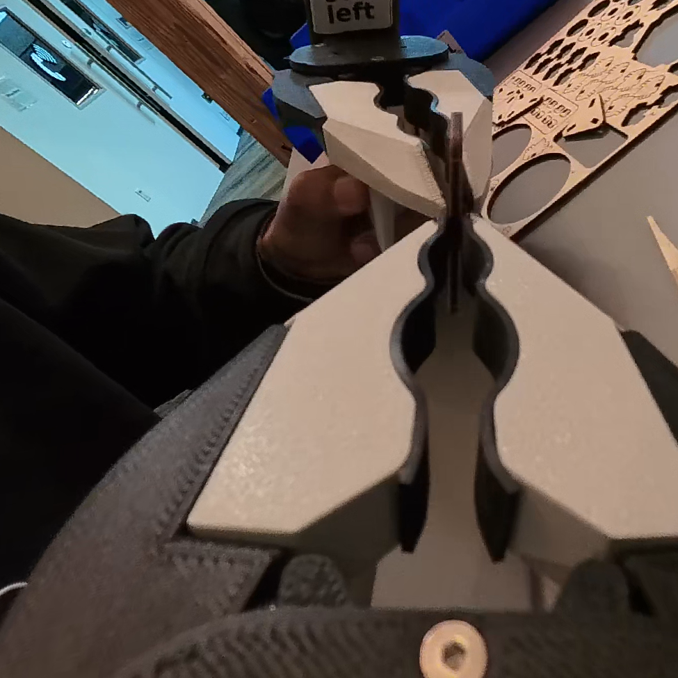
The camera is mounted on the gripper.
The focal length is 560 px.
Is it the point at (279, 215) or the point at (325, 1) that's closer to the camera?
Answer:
the point at (325, 1)
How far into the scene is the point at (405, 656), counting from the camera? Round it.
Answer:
5 centimetres
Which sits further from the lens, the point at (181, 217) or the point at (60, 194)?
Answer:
the point at (181, 217)
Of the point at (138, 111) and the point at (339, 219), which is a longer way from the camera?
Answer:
the point at (138, 111)
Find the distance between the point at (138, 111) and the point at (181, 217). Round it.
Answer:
112 centimetres
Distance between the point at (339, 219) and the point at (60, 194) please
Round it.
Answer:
427 centimetres
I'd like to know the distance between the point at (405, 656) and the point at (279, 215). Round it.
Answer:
26 centimetres
